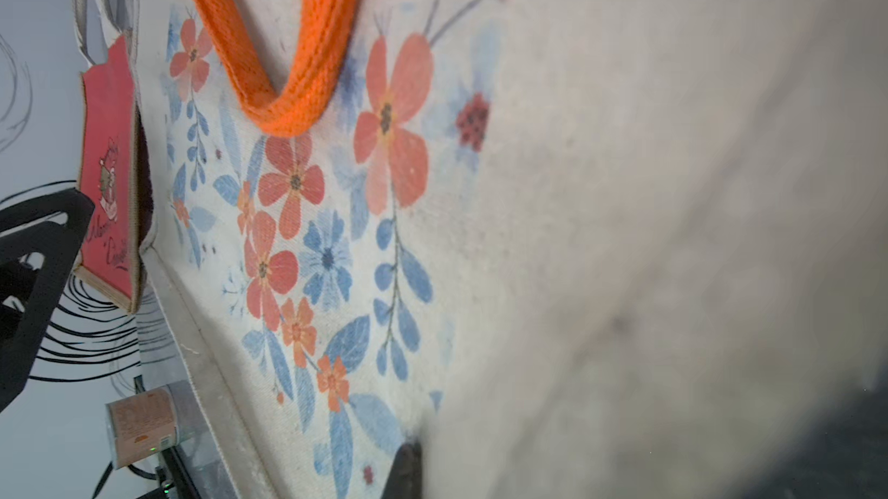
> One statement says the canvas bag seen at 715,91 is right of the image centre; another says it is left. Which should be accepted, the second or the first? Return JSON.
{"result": "the first"}
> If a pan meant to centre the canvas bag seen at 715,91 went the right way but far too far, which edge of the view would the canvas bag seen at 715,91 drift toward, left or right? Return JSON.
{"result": "left"}
